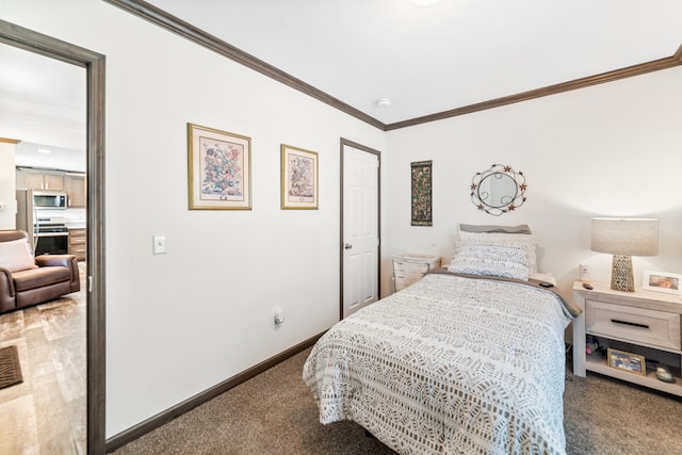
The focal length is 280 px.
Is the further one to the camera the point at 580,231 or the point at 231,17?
the point at 580,231

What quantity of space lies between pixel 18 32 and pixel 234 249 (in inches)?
58.6

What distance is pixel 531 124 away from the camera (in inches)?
111

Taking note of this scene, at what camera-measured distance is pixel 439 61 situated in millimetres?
2221

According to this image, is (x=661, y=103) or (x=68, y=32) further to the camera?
(x=661, y=103)

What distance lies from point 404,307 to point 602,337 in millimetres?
1789

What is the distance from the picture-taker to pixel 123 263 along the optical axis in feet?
5.14

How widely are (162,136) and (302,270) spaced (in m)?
1.52

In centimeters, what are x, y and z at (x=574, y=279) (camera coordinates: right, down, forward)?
(221, 49, 264)

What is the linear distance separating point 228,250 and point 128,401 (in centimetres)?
102

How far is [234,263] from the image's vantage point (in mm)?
2109

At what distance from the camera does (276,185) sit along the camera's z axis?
2.41 m

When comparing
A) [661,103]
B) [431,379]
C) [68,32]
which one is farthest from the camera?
[661,103]

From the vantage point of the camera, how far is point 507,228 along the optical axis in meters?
2.90

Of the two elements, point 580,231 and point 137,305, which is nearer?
point 137,305

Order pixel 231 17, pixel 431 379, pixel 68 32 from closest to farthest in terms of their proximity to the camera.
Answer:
pixel 431 379, pixel 68 32, pixel 231 17

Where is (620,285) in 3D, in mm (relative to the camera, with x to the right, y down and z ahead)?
(2175, 447, 2178)

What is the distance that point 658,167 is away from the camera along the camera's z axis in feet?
7.56

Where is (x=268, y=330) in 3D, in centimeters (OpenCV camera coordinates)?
(-62, 87, 237)

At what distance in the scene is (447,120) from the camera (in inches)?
131

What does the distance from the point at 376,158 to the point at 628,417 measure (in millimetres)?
3133

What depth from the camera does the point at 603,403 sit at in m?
1.90

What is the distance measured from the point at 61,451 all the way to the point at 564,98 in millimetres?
4531
